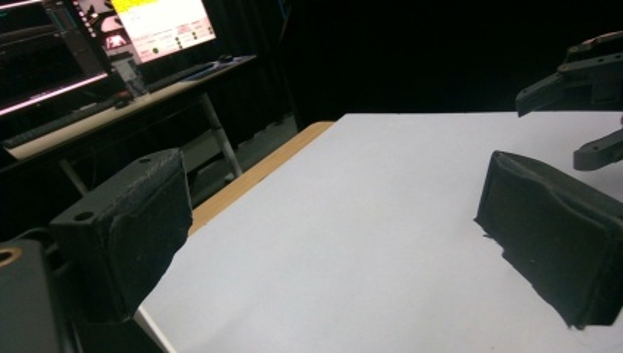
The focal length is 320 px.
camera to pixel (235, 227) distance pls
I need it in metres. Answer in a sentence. In camera coordinates, pixel (235, 227) has a depth of 0.455 m.
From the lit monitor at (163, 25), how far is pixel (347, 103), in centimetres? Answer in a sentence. The 3D distance between the lit monitor at (163, 25) and pixel (347, 103) comes to 100.3 cm.
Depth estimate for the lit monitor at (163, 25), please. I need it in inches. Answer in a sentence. In this image, the depth of the lit monitor at (163, 25) is roughly 62.6 in.
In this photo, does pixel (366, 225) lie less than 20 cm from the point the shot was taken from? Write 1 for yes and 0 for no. 0
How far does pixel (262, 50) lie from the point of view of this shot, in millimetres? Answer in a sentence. Relative to the camera, pixel (262, 50) sits at a depth of 2502 mm.
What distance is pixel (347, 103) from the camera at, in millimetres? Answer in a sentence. The camera sees pixel (347, 103) at a depth of 1635 mm.
